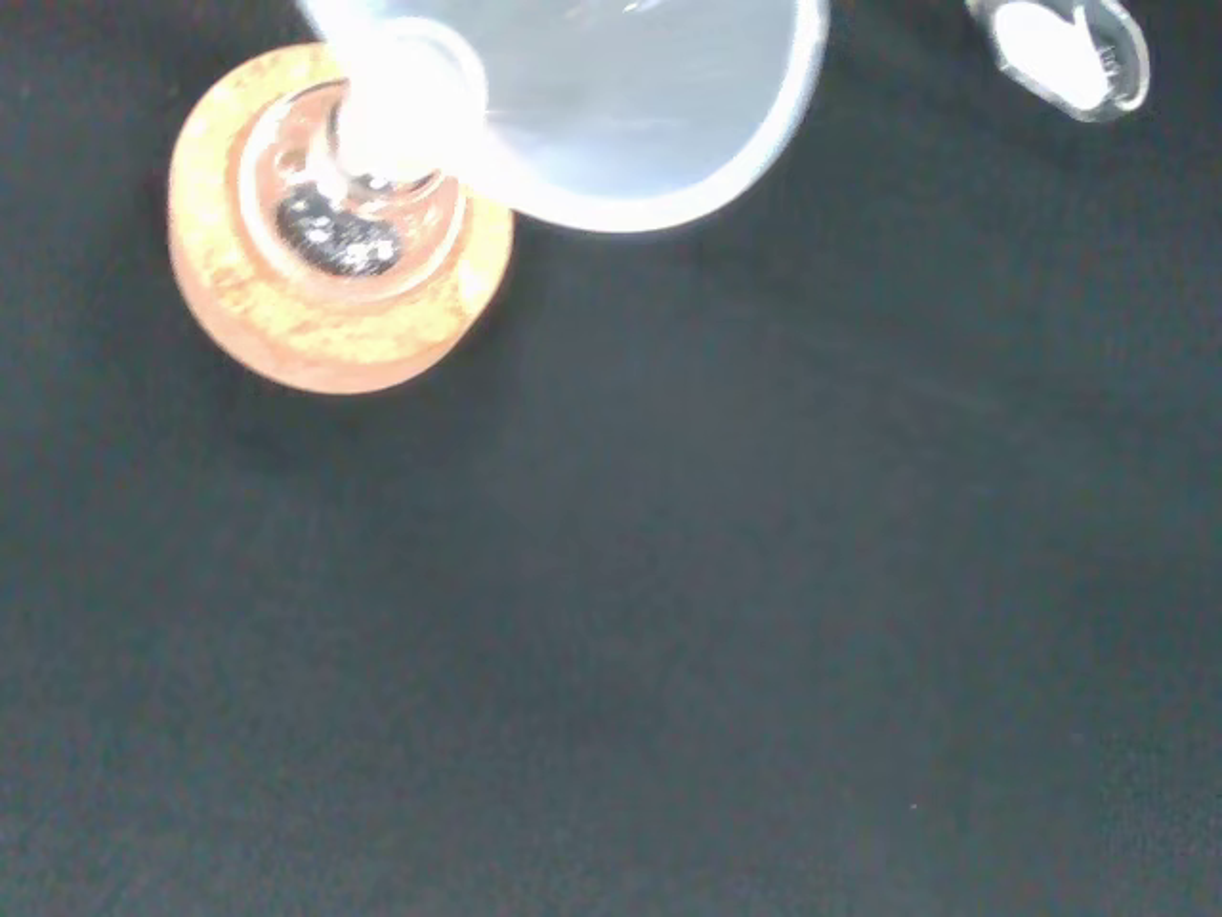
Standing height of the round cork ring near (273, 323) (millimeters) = 33
